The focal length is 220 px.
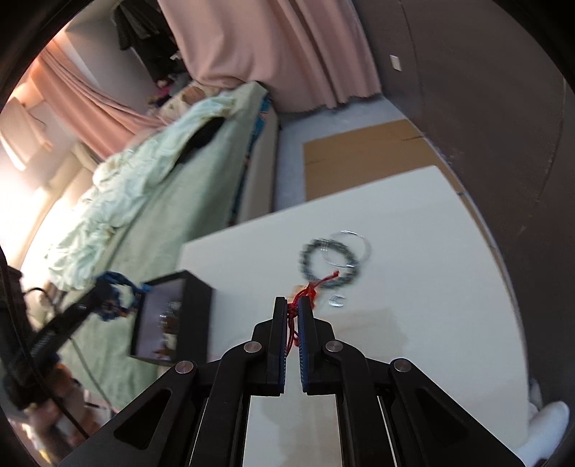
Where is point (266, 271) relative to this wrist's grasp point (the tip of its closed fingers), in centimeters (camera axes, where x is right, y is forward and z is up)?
(-3.1, 14.6, 0.6)

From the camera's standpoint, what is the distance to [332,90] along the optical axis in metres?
1.226

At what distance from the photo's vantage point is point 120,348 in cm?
31.0

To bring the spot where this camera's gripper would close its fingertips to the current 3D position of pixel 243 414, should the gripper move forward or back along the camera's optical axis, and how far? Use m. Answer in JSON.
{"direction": "back", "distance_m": 0.080}

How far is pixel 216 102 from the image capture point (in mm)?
682

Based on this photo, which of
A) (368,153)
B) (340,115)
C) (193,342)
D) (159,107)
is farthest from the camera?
(159,107)

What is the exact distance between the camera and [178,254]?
15.18 inches

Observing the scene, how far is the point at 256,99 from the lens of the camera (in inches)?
40.54

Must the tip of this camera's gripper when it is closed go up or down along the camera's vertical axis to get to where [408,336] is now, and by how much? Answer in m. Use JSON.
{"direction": "down", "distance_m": 0.044}

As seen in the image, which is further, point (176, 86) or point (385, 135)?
point (176, 86)

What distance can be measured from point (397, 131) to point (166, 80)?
236.3 centimetres

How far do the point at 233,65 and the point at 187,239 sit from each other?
1.317 metres

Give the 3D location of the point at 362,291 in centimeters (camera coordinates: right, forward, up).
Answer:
(7.2, 21.3, -4.5)

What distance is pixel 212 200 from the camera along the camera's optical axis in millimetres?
506

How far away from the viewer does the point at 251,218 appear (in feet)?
2.263

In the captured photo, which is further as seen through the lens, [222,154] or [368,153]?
[368,153]

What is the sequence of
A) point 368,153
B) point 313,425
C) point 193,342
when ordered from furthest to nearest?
point 368,153
point 193,342
point 313,425

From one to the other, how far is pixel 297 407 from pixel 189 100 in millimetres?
1902

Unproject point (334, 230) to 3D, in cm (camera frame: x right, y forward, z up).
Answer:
(5.3, 26.7, 2.1)

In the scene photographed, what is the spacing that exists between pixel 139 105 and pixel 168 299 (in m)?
2.261

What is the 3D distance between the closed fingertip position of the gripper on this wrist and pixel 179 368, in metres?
0.079

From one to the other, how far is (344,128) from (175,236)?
1.185 metres

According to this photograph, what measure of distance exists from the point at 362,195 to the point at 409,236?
8.9 cm

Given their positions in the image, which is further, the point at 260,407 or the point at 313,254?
the point at 313,254

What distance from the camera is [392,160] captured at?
892 mm

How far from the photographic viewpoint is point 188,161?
26.07 inches

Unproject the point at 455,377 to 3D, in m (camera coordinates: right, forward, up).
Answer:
(0.143, 0.127, -0.113)
